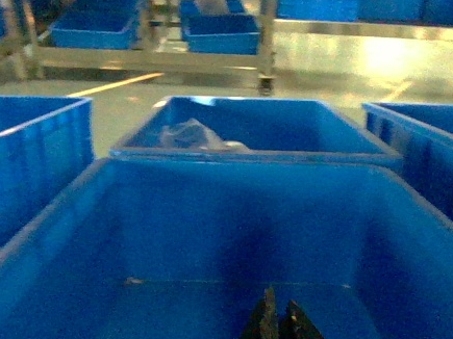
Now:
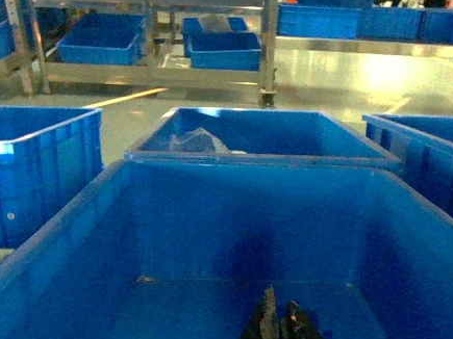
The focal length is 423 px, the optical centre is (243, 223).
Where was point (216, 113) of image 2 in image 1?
[210, 102]
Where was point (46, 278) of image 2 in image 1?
[12, 298]
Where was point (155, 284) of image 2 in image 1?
[144, 287]
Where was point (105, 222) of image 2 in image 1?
[86, 226]
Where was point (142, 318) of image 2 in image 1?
[128, 325]
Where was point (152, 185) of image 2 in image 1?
[139, 184]
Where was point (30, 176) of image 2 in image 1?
[14, 172]
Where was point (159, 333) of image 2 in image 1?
out of view
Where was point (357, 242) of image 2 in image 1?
[355, 243]
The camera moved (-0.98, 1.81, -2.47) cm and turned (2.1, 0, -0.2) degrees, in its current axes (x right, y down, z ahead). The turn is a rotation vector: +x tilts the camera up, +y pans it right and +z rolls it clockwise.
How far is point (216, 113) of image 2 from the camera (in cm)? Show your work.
Match in image 1: (210, 102)
Lens distortion: small
Without the rotation = (210, 102) rotated by (-2.1, 0, 0.2) degrees = (211, 118)
Disparity in x = 211 - 216 = -5 px, too small to triangulate
Estimated depth ~ 93.6 cm
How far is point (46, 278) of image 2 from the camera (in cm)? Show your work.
Match in image 1: (12, 298)
Lens distortion: small
Without the rotation = (12, 298) rotated by (-2.1, 0, 0.2) degrees = (10, 313)
Disparity in x = 10 - 46 = -36 px
Pixels from centre = 10 - 243 = -233 px
Depth = (focal length * move right - pixels from centre * move ahead) / disparity = (423 * (-0.98) - (-233) * (-2.47)) / (-36) = (-414.54 - 575.51) / (-36) = -990.05 / (-36) = 27.5 cm
